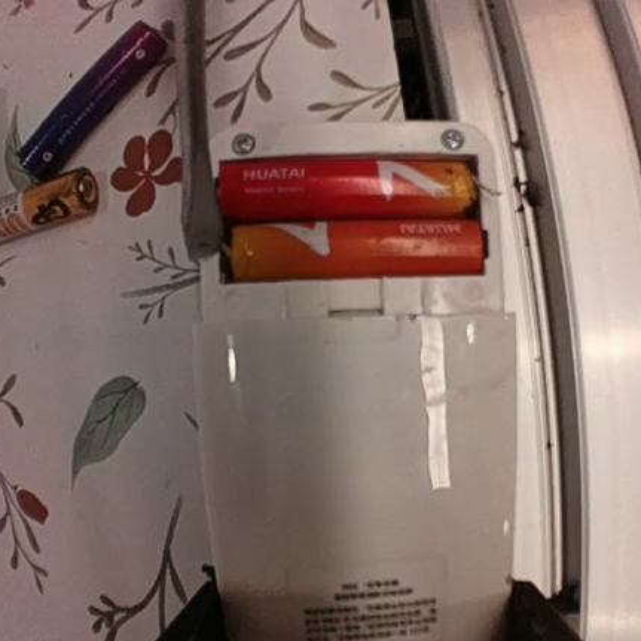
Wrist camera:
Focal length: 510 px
Could you tell me how long the red battery at pixel <286, 189> is in the real world?
[A] 2.2 cm
[B] 8.6 cm
[C] 17.0 cm
[D] 4.3 cm
=> [D]
Find the distance between the red battery at pixel <286, 189> and the camera.
[A] 2.0 cm
[B] 4.0 cm
[C] 1.0 cm
[D] 8.0 cm
=> [D]
